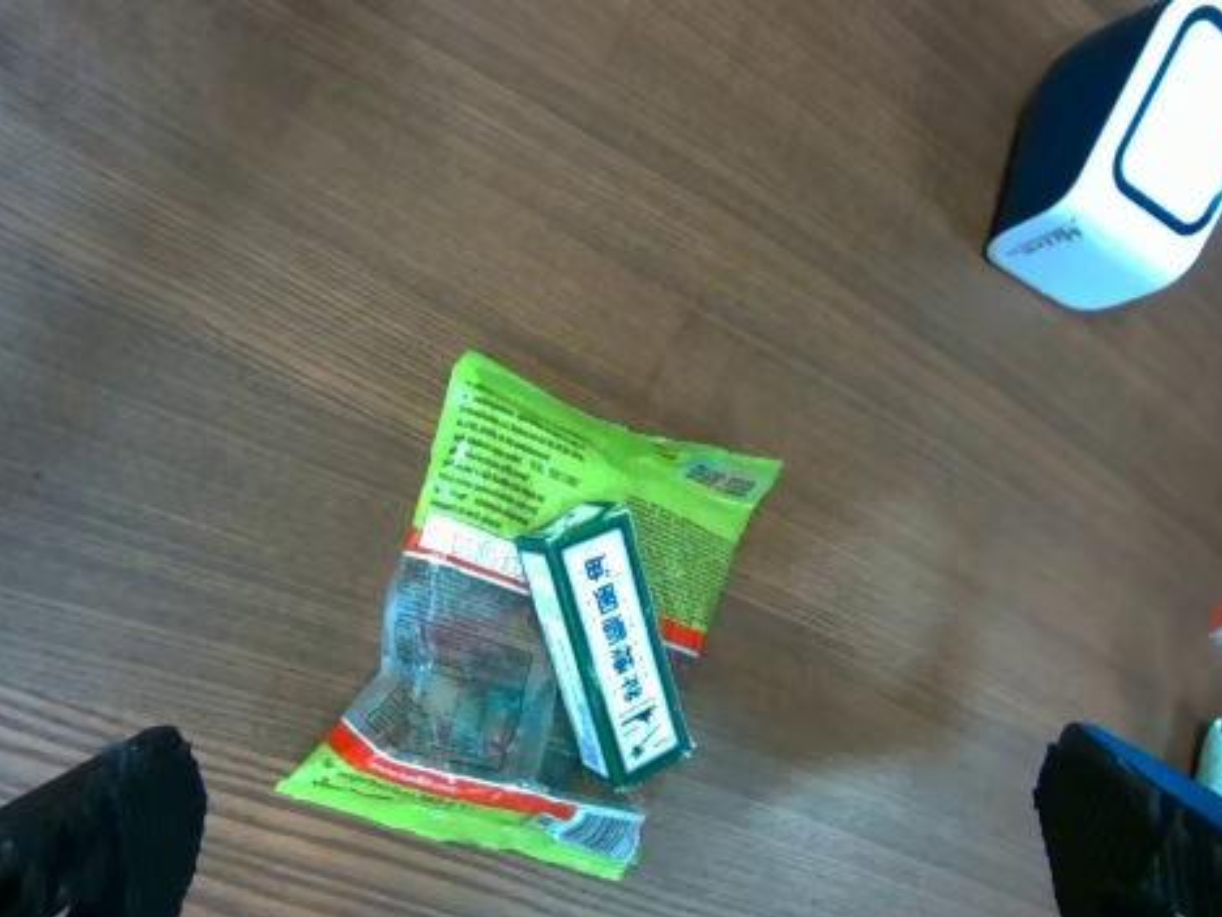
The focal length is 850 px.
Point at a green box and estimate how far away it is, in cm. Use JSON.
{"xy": [580, 557], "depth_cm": 28.4}
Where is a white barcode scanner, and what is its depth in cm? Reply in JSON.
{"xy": [1155, 103], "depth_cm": 37.1}
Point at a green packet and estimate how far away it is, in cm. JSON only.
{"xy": [447, 758], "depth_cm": 28.1}
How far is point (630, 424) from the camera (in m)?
0.348
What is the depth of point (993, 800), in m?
0.433
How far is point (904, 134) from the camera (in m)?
0.409
